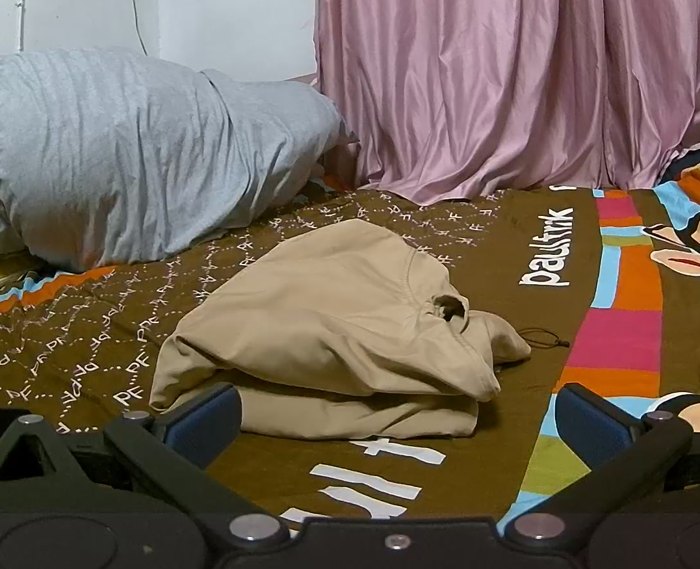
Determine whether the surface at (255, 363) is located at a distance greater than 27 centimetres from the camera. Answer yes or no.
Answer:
yes
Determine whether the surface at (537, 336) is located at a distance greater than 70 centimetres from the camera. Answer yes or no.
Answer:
no
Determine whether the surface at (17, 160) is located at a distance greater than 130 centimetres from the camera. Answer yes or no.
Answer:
no
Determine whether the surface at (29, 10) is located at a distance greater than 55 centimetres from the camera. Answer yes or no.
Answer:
yes
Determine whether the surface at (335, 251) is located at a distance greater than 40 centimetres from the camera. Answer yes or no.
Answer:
yes
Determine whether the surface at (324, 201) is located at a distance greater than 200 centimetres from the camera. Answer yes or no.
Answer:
no
